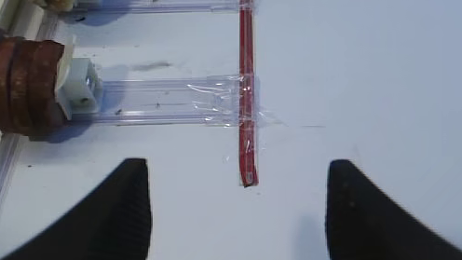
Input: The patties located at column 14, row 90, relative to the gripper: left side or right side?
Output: left
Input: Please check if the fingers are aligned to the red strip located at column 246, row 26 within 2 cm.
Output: no
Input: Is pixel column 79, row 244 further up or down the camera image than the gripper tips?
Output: down
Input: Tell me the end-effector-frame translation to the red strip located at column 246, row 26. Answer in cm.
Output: 0.8 right, 3.1 down and 25.8 forward
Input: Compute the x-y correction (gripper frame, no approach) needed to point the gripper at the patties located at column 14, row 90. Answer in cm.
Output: 13.2 left and 3.8 down
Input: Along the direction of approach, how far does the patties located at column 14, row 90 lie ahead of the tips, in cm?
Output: 14.9
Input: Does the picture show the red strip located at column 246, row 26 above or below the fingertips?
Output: above
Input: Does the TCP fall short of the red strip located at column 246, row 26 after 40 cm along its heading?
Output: no
